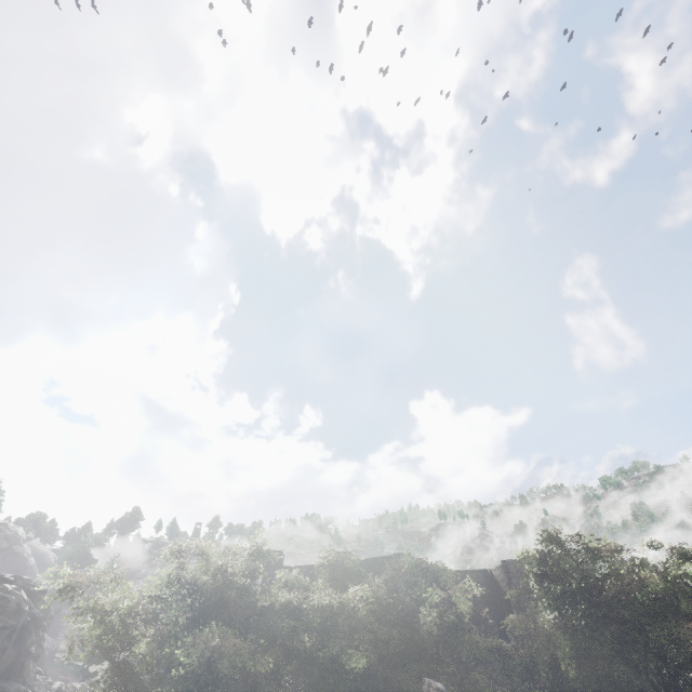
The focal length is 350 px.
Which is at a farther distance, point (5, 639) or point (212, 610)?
point (5, 639)

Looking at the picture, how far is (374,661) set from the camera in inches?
526

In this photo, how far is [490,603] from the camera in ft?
102

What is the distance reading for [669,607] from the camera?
46.1 ft

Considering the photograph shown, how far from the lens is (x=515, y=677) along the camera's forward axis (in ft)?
52.8

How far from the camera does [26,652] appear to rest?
18.7m

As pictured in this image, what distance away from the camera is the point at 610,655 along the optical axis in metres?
15.3

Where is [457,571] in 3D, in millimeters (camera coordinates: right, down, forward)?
(10502, 21155, 32469)

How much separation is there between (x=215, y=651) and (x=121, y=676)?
21.5 feet

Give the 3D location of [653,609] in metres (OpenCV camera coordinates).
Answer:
(12.68, 10.86, 14.27)

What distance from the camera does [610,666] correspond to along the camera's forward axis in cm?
1411

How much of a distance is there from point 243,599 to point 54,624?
5500 centimetres

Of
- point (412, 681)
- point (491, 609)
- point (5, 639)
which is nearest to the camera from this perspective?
point (412, 681)

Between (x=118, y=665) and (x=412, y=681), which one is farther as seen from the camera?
(x=412, y=681)

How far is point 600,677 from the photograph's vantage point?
50.5 ft

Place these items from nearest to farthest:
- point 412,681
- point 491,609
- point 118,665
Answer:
point 118,665, point 412,681, point 491,609

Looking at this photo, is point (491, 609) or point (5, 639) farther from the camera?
point (491, 609)

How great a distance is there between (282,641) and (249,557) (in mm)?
3177

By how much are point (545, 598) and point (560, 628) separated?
1.79 metres

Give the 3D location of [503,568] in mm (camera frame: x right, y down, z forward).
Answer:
(13094, 18493, 28797)

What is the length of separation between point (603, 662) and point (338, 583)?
434 inches

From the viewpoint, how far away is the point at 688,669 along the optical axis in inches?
514

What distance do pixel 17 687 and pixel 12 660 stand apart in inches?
50.5
